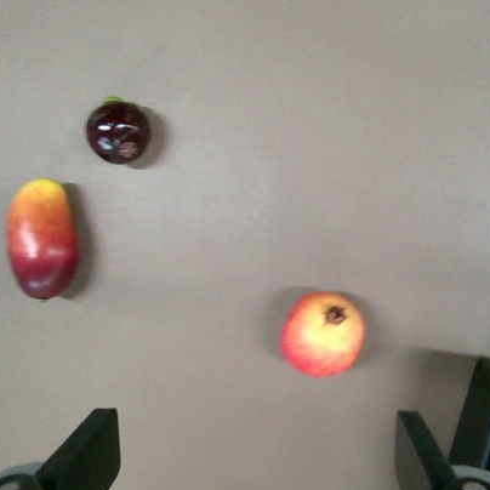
In the gripper's forward direction, the gap from the tips to the dark round fruit located at [117, 127] measures 0.29 m.
The up/down move of the end effector in its own frame that lines it up with the dark round fruit located at [117, 127] is 0.16 m up.
The side-to-side move that centers the gripper on the dark round fruit located at [117, 127] is 0.15 m left.
The off-center distance of the apple located at [324, 330] from the gripper centerline is 0.04 m right.
Only counting the approach direction, the apple located at [324, 330] is forward of the fingertip plane by 0.24 m.
